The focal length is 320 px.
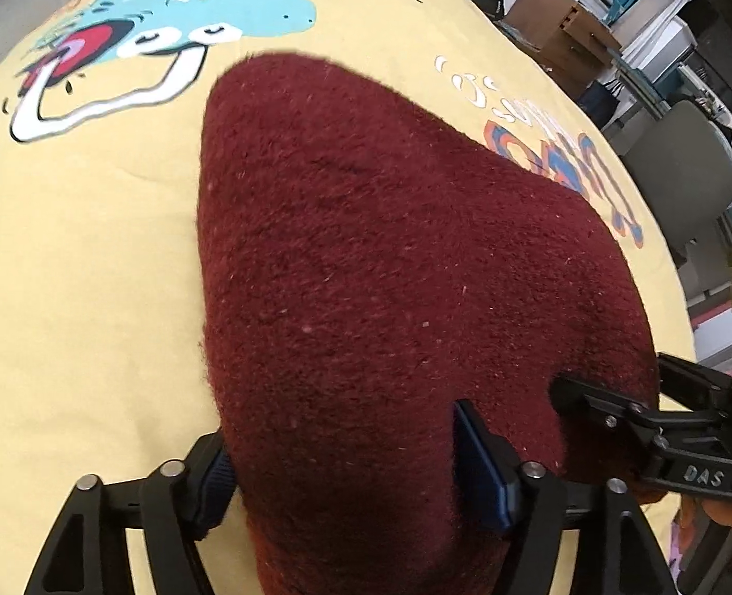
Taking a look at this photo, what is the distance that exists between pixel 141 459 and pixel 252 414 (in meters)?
0.104

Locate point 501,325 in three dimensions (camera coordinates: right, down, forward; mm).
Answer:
(58, 11, 128)

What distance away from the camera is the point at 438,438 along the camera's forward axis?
0.090 metres

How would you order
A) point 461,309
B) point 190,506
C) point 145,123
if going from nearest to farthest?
point 190,506 < point 461,309 < point 145,123

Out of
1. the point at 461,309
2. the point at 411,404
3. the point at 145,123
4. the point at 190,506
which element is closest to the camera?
the point at 190,506

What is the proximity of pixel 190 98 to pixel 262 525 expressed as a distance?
0.974ft

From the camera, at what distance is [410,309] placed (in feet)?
0.330

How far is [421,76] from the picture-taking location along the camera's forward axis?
31.2 cm

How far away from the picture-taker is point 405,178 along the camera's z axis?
0.116 metres

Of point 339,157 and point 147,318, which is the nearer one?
point 339,157

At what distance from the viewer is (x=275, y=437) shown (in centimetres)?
7.6

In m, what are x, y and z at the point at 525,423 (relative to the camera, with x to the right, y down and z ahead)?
(0.069, 0.052, 0.118)

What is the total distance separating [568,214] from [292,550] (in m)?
0.218

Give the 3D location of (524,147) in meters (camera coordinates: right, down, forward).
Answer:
(0.189, -0.181, 0.318)

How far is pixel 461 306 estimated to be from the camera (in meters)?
0.118

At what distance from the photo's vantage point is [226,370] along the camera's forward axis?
85mm

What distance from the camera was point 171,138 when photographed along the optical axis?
18.4 centimetres

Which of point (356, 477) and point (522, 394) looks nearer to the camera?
point (356, 477)

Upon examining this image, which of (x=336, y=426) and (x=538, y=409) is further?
(x=538, y=409)

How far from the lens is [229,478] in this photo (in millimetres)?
78

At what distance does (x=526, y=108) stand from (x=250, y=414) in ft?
1.809

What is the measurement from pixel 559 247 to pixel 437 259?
89 mm
